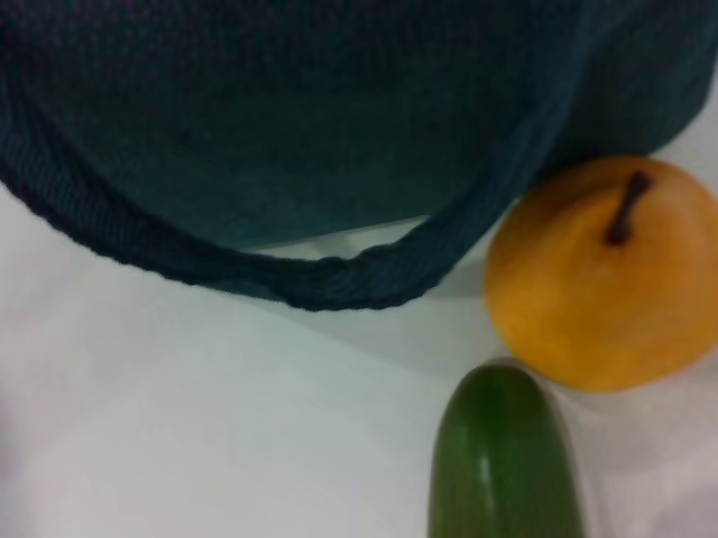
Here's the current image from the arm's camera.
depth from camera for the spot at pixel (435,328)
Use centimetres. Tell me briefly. The spot at pixel (435,328) appears at a camera distance of 26.7 cm.
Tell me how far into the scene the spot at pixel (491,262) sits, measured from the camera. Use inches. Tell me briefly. Looking through the camera, the spot at pixel (491,262) is about 8.9 in away.
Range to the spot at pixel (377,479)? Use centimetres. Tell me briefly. The z-distance from the camera to the spot at pixel (377,479) is 25.6 cm.
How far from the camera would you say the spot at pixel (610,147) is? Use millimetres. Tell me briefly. The camera is separated from the spot at pixel (610,147) by 233 mm.
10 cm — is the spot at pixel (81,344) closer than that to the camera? No.
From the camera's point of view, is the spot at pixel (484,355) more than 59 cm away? No.
